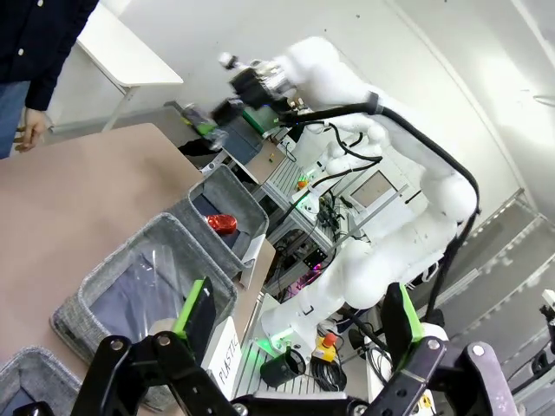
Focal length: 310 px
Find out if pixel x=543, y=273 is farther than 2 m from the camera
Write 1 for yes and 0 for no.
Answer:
1
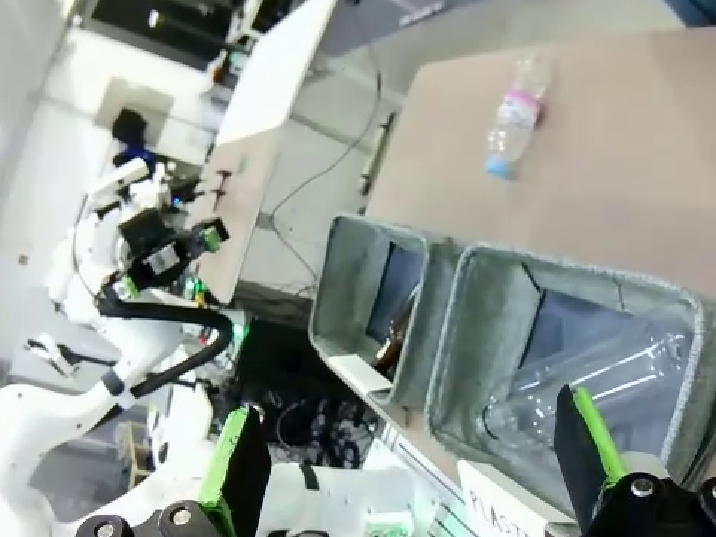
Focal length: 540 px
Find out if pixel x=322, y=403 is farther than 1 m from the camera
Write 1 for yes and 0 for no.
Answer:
1
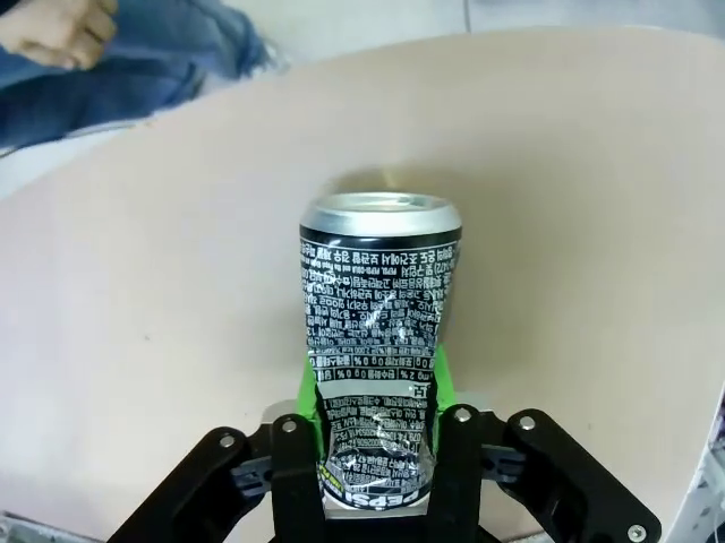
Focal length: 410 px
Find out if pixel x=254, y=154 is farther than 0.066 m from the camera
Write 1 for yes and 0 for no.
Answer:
1
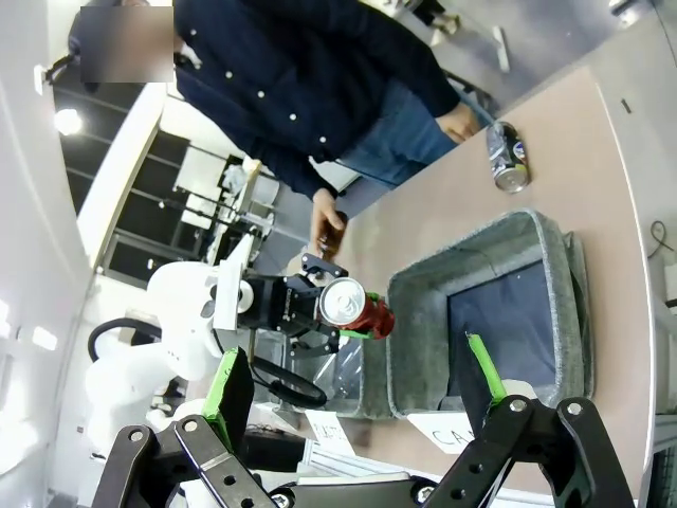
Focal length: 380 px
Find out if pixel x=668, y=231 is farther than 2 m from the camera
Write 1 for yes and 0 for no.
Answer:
0
